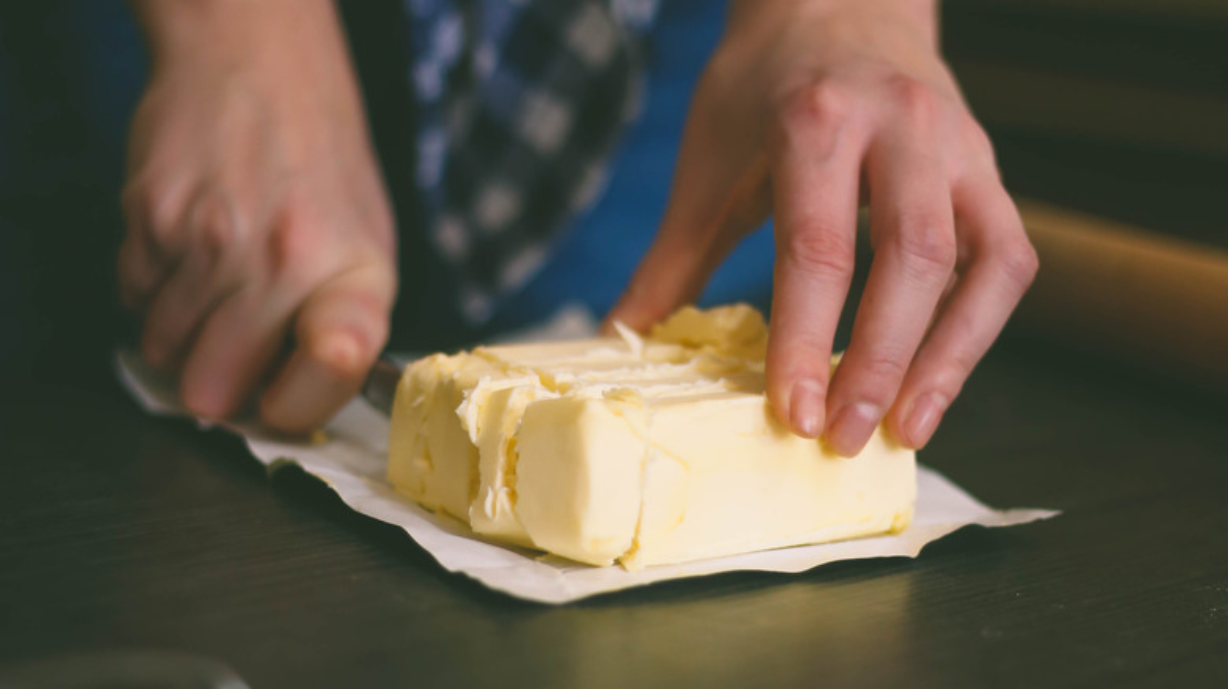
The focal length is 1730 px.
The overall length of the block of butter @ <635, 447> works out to 11.8 cm.
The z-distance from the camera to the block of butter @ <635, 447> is 37.2 cm.
